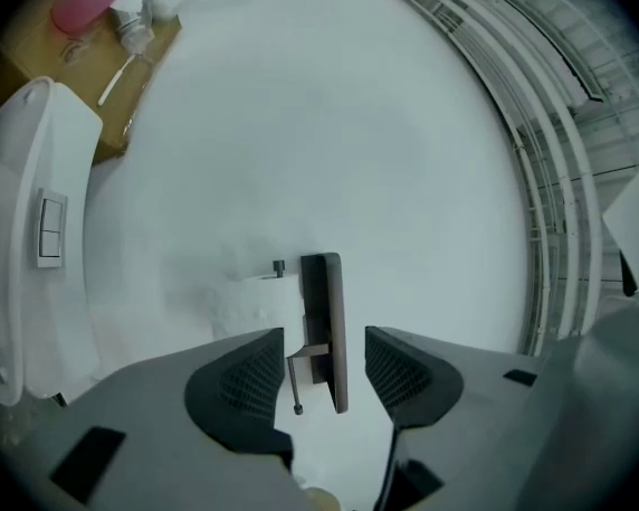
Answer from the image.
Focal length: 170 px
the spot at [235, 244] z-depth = 29.5cm
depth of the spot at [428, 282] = 40.6cm
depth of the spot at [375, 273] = 36.4cm
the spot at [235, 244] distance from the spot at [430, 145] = 61.5cm
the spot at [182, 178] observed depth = 26.1cm
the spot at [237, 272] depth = 29.9cm
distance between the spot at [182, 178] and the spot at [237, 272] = 21.8cm
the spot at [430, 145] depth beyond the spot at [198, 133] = 15.3cm
